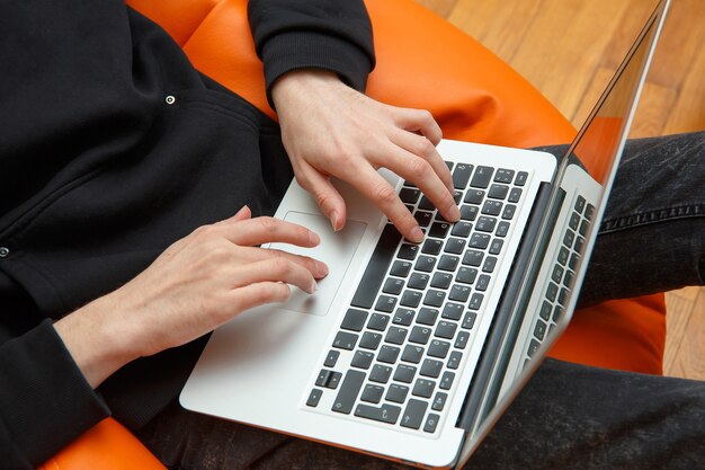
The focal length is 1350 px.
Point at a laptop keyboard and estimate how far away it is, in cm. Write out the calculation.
Position in the image: (421, 304)
Edge pixels: (358, 417), (496, 169)
Size in the image = sqrt((496 - 358)^2 + (417 - 169)^2) = 284 px
Real size: about 27.3 cm
Depth = focal length * real size / size in the image = 1350 * 27.3 / 284 = 129.8 cm
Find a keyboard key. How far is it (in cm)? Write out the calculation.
Position in the image: (376, 267)
Edge pixels: (359, 307), (393, 225)
Size in the image = sqrt((393 - 359)^2 + (307 - 225)^2) = 89 px
Real size: about 8.7 cm
Depth = focal length * real size / size in the image = 1350 * 8.7 / 89 = 132.0 cm
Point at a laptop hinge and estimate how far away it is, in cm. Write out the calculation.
Position in the image: (510, 311)
Edge pixels: (467, 431), (551, 185)
Size in the image = sqrt((551 - 467)^2 + (431 - 185)^2) = 260 px
Real size: about 24.5 cm
Depth = focal length * real size / size in the image = 1350 * 24.5 / 260 = 127.2 cm
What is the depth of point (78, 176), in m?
1.36
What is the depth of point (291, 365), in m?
1.28
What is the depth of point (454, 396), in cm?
123.5
